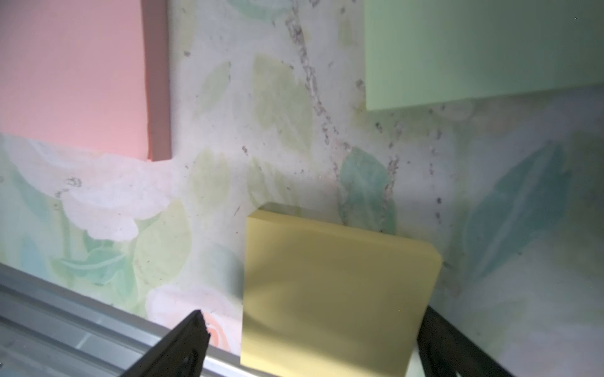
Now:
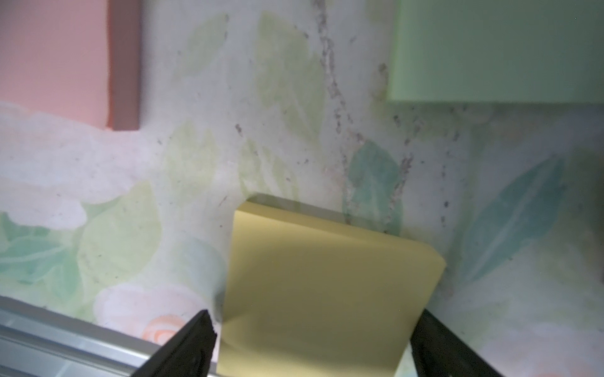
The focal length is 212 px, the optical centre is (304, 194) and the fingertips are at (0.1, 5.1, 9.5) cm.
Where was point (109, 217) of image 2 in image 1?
[153, 230]
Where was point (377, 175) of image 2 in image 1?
[367, 178]
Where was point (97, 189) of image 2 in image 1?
[144, 207]
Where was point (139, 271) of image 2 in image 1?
[177, 274]
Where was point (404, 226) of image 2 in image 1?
[399, 224]
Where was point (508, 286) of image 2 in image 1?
[521, 282]
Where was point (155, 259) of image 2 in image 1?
[188, 262]
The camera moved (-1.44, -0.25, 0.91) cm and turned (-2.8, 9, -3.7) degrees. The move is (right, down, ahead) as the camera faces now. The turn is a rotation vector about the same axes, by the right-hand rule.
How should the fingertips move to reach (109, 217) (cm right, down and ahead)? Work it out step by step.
In image 1: (153, 230)
Lens distortion: small
With the camera's turn undone = (153, 230) rotated by (2.8, -9, 3.7) degrees = (95, 211)
Parallax in x = 95 − 109 = -14 px
Pixels from centre = 95 − 304 = -209 px
Depth = (focal length × move right − pixels from centre × move ahead) / parallax = (212 × (-1.44) − (-209) × 0.91) / (-14) = (-305.28 − (-190.19)) / (-14) = -115.09 / (-14) = 8.2 cm
Right of the camera = (x − centre x) × depth / focal length = (109 − 304) × 8.2 / 212 = -7.5 cm
Down from the camera = (y − centre y) × depth / focal length = (217 − 194) × 8.2 / 212 = 0.9 cm
Offset = (right, down, depth) − fingertips = (-7.5, 0.9, 8.2) − (0.1, 5.1, 9.5) = (-7.6, -4.2, -1.3) cm
Between the fingers? no
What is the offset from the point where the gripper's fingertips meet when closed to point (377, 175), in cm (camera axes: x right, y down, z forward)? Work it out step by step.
In image 1: (367, 178)
Lens distortion: small
With the camera's turn undone = (367, 178) rotated by (2.8, -9, 3.7) degrees = (334, 171)
Parallax in x = 334 − 377 = -43 px
Pixels from centre = 334 − 304 = 30 px
Depth = (focal length × move right − pixels from centre × move ahead) / parallax = (212 × (-1.44) − 30 × 0.91) / (-43) = (-305.28 − 27.3) / (-43) = -332.58 / (-43) = 7.7 cm
Right of the camera = (x − centre x) × depth / focal length = (377 − 304) × 7.7 / 212 = 2.7 cm
Down from the camera = (y − centre y) × depth / focal length = (175 − 194) × 7.7 / 212 = -0.7 cm
Offset = (right, down, depth) − fingertips = (2.7, -0.7, 7.7) − (0.1, 5.1, 9.5) = (2.6, -5.8, -1.8) cm
Between the fingers? no
